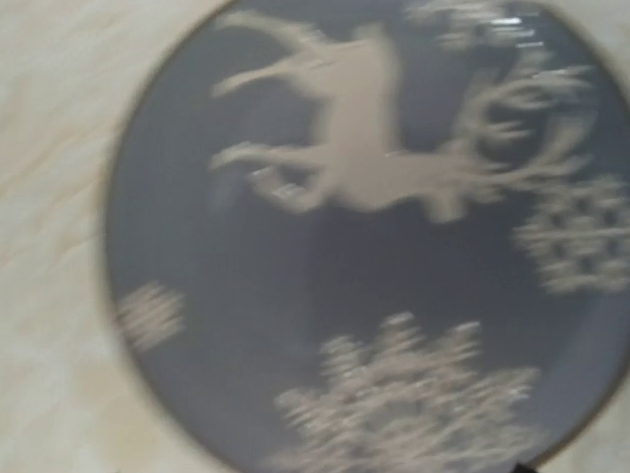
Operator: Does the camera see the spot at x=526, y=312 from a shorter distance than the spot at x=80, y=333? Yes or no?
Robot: Yes
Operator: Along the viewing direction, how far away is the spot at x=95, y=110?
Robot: I'd estimate 24.8 cm.
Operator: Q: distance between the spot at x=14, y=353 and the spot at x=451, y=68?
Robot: ~24.3 cm
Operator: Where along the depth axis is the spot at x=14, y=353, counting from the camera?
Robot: 23.0 cm.
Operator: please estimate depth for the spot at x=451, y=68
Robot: Around 18.6 cm.
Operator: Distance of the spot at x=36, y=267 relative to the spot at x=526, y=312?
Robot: It comes to 22.5 cm.
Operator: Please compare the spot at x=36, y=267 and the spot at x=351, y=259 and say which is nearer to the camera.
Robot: That's the spot at x=351, y=259.
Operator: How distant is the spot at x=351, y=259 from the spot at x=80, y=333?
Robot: Looks like 13.3 cm.
